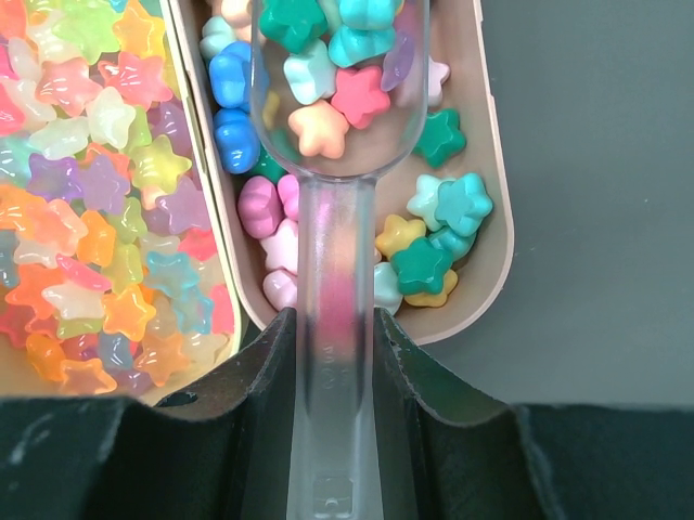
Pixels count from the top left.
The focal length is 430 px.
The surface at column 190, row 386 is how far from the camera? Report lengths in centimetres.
8.5 centimetres
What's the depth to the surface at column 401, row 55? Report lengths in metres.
0.122 metres
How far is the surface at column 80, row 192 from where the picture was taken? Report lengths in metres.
0.153 metres
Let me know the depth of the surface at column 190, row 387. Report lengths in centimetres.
8.4 centimetres
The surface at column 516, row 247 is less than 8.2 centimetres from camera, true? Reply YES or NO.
NO
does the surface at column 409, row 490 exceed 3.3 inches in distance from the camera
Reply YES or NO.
NO
